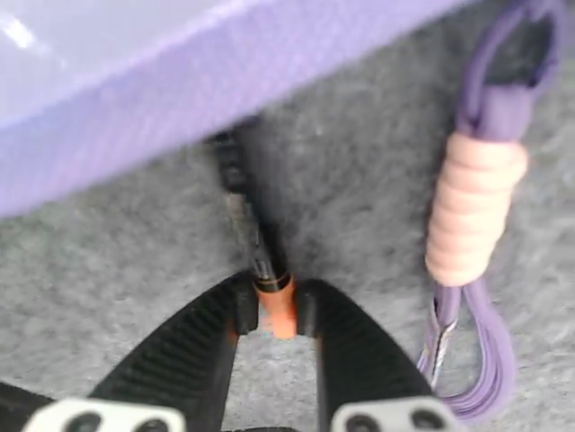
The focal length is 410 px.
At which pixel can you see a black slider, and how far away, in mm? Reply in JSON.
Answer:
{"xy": [244, 217], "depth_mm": 115}

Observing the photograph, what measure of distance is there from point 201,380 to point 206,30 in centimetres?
7.3

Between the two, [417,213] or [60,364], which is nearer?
[417,213]

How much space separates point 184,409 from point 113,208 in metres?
0.06

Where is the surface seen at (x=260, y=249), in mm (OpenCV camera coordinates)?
(-7, 11, 121)

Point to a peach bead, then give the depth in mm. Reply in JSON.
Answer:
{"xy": [473, 207], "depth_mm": 103}

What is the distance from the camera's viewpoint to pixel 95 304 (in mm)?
142

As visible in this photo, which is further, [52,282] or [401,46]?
[52,282]

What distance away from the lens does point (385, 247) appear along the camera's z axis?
0.13 metres

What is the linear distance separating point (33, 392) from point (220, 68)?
0.17 metres

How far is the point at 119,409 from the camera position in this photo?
2.96 inches

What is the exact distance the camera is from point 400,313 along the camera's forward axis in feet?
0.48

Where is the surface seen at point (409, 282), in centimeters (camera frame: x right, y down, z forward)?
(4.2, 2.3, 13.7)

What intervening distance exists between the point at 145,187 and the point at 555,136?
10.4 centimetres

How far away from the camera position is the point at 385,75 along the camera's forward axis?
0.09 m

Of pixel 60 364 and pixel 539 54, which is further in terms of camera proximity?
pixel 60 364

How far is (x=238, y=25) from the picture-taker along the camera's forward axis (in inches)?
3.22

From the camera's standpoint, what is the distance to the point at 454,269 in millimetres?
118

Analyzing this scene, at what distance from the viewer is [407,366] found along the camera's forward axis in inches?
3.53
